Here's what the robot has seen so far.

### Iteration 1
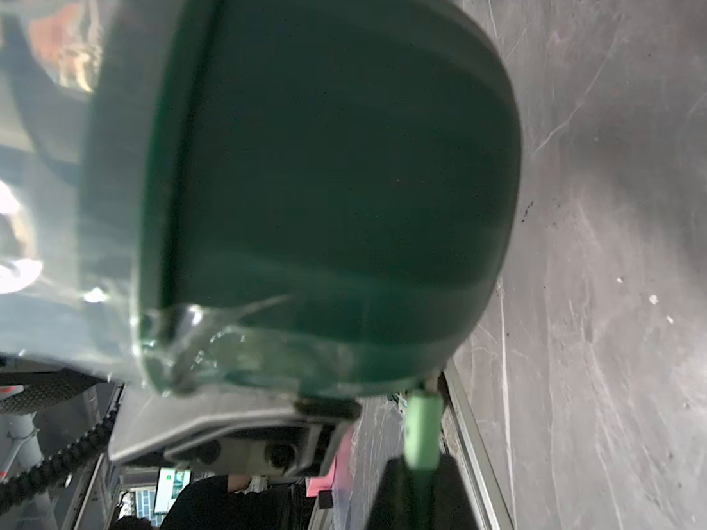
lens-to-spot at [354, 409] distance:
12.6 centimeters

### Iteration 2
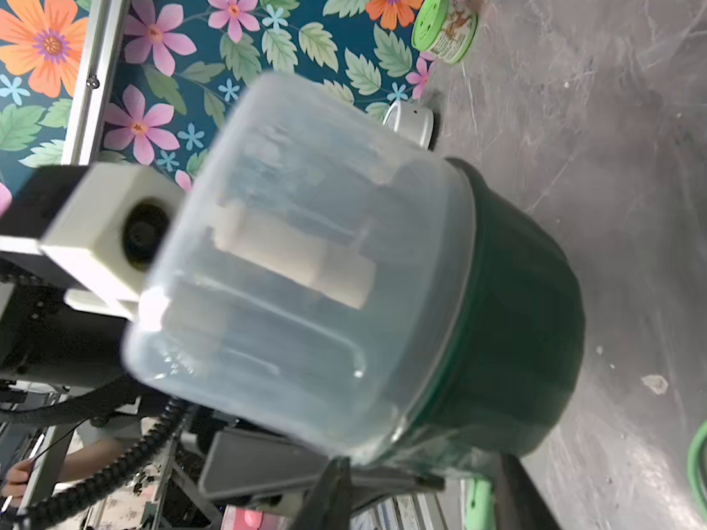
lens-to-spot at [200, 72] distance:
61.6 centimeters
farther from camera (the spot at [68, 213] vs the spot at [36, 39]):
the spot at [36, 39]
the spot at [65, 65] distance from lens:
58.8 centimeters
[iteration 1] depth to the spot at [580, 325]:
22.9 centimeters
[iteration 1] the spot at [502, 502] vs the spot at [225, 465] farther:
the spot at [502, 502]
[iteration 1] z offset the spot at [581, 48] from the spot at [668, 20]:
6.0 centimeters
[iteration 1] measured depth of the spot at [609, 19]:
21.9 centimeters
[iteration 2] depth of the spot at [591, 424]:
22.8 centimeters
